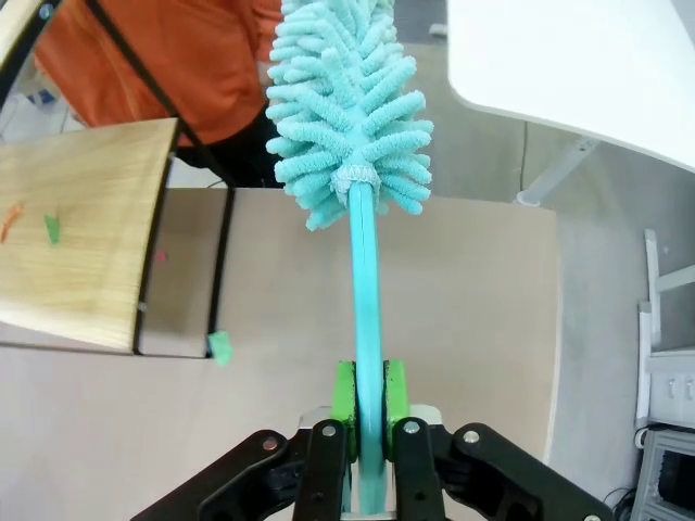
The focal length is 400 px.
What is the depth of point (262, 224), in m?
0.469
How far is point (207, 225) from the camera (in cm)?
48.3
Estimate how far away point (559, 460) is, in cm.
106.9
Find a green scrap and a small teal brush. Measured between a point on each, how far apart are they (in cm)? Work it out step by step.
Green scrap: pixel (218, 341), depth ≈ 44.8 cm
Small teal brush: pixel (351, 140), depth ≈ 14.8 cm
Gap across the image ≈ 19.6 cm
Depth gap = 44.8 - 14.8 = 30.0 cm
Straight-line distance = √(gap across the image² + depth gap²) = √(19.6² + 30.0²) = 35.8 cm
